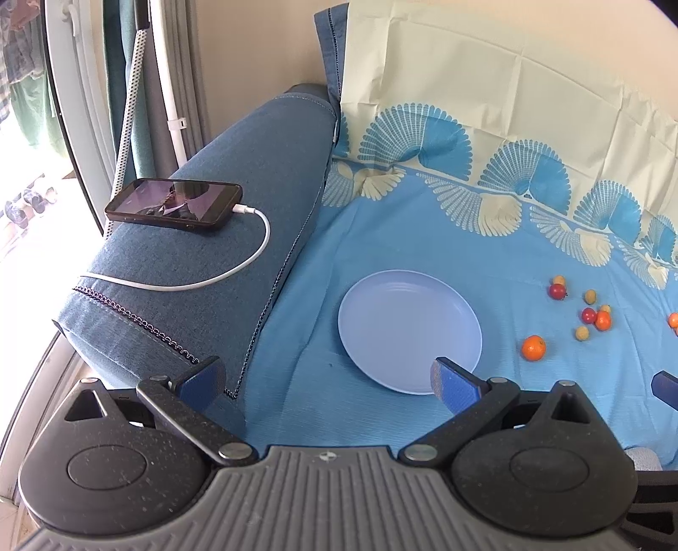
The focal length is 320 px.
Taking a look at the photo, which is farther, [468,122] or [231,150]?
[468,122]

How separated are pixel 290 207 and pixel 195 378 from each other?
1.147ft

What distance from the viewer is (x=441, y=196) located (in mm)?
592

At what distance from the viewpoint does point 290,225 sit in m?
0.44

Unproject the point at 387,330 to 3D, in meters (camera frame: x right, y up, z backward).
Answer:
(0.074, -0.062, -0.407)

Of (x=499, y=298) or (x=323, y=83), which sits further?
(x=323, y=83)

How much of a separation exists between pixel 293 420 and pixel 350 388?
0.246 feet

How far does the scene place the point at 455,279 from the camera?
0.49m

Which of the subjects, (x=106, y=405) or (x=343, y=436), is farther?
(x=343, y=436)

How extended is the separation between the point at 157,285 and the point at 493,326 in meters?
0.44

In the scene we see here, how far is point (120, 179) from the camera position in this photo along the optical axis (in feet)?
1.89

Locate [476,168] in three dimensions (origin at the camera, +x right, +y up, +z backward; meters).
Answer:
(0.329, 0.260, -0.626)

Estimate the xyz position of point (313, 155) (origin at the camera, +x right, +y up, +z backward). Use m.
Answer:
(-0.031, 0.229, -0.530)

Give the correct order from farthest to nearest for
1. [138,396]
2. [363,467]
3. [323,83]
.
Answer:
[323,83] → [138,396] → [363,467]

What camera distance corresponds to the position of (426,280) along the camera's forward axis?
0.45m

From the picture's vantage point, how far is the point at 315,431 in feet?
1.03

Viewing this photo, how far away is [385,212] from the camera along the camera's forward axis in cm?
57.2

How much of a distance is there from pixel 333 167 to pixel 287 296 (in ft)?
1.22

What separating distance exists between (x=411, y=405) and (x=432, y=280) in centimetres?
19.2

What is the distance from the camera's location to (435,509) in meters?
0.04

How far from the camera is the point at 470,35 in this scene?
1.541 feet

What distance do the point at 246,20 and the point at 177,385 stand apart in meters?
0.98

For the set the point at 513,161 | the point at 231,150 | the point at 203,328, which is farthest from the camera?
the point at 513,161
